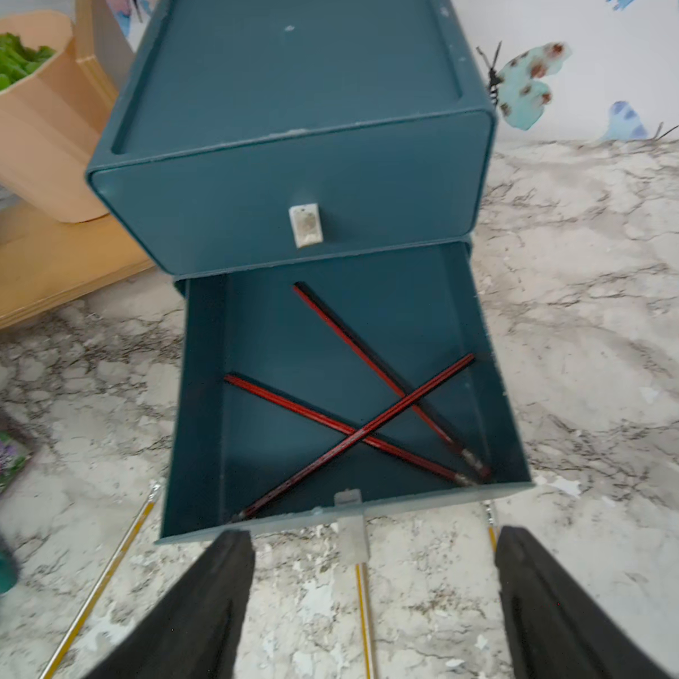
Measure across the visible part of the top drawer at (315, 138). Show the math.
Real size ≈ 18.1 cm
Opposite edges: (101, 138), (491, 138)
Apparent size = 491 - 101 = 390 px
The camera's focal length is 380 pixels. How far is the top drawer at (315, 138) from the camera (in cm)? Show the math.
Distance from the camera = focal length × real size / apparent size = 380 × 18.1 / 390 = 17.6 cm
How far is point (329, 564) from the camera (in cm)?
28.7
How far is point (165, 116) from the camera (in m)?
0.189
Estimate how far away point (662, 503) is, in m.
0.283
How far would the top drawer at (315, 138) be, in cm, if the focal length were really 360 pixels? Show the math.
Distance from the camera = focal length × real size / apparent size = 360 × 18.1 / 390 = 16.7 cm
